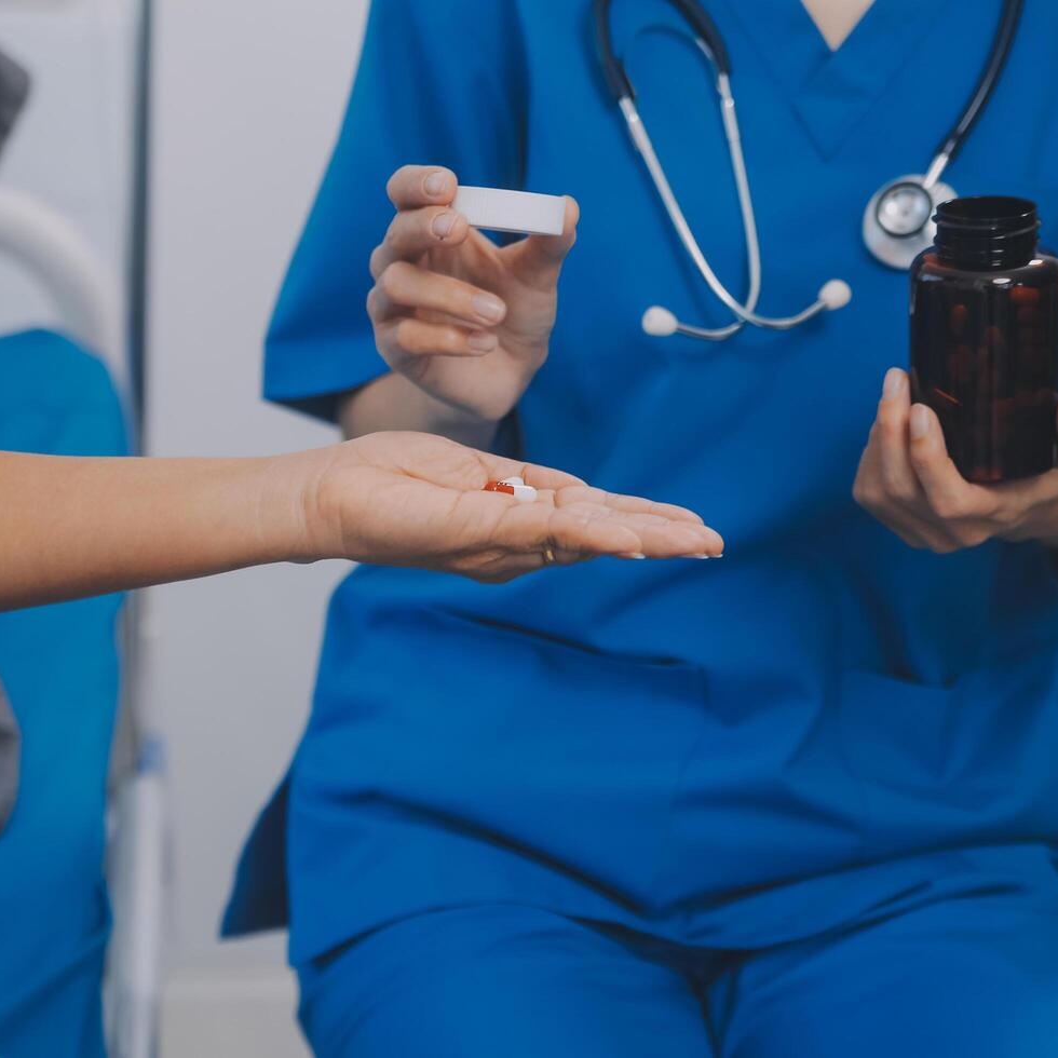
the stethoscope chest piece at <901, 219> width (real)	5 centimeters
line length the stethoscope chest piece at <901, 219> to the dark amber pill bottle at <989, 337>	14 centimeters
